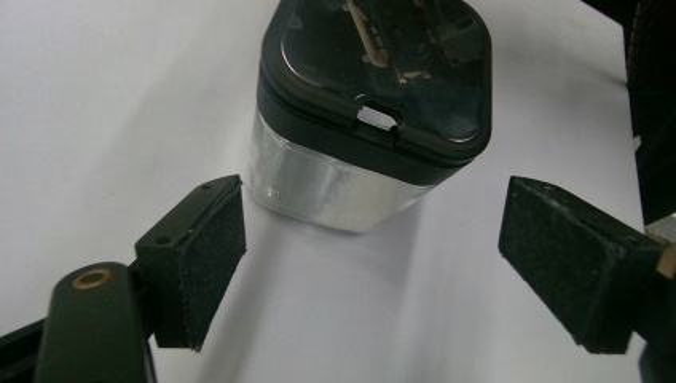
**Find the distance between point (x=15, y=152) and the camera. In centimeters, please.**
14.5cm

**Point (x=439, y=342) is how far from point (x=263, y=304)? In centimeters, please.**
8.7cm

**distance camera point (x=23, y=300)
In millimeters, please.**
128mm

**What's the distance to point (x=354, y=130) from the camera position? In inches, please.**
3.9in

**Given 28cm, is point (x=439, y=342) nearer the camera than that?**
yep

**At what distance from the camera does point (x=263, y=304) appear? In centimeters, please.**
15.2cm

